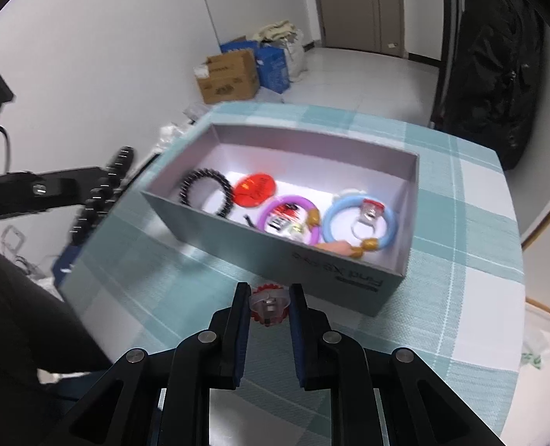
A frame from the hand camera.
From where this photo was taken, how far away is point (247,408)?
About 0.114 metres from the camera.
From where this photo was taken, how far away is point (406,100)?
About 1.103 metres from the camera.
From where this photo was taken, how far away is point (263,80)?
About 1.119 metres from the camera.
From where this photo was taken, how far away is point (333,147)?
About 0.171 metres from the camera.
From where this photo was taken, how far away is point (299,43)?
About 1.217 metres from the camera.
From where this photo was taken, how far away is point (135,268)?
About 0.193 metres from the camera.
